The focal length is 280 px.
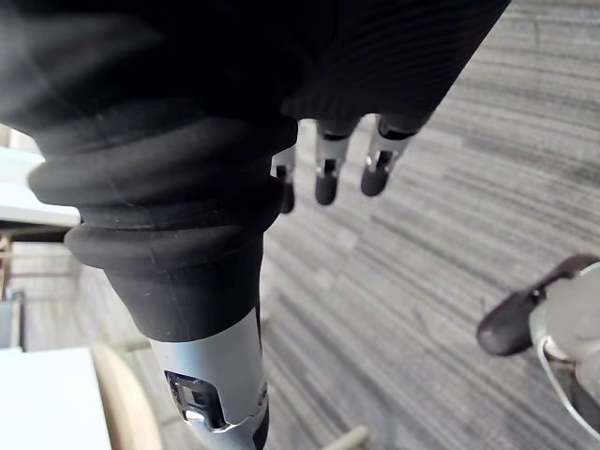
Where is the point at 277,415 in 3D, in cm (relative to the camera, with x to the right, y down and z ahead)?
(-3.9, 47.3, 75.2)

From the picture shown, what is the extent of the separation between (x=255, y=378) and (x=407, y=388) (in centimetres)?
57.6

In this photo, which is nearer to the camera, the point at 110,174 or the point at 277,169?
the point at 110,174

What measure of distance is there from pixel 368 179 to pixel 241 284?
114 millimetres

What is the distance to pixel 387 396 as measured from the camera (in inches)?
22.23

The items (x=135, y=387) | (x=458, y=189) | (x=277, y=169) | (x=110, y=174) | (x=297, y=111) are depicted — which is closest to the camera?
(x=110, y=174)

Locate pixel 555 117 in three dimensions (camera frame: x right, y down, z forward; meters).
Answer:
(0.399, -0.182, 0.426)

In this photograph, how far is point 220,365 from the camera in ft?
0.222

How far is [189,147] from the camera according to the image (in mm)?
42

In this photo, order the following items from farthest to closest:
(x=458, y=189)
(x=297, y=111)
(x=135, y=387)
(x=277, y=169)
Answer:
(x=458, y=189) > (x=135, y=387) > (x=277, y=169) > (x=297, y=111)

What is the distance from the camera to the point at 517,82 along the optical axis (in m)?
0.457

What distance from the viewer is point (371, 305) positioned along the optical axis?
59.9 centimetres

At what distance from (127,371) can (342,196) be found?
0.524 metres

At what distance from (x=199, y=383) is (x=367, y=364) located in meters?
0.604

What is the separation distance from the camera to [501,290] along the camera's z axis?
1.506ft

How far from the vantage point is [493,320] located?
45.9 cm

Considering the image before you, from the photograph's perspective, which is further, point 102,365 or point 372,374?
point 372,374

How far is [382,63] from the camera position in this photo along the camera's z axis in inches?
2.40

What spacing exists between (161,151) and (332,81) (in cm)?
4.4

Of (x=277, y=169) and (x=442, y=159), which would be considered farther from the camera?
(x=442, y=159)

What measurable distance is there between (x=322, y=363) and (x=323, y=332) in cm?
7.2

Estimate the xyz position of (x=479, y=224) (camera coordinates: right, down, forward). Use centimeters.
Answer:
(31.9, -2.1, 48.5)

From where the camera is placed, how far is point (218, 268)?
5.5 centimetres
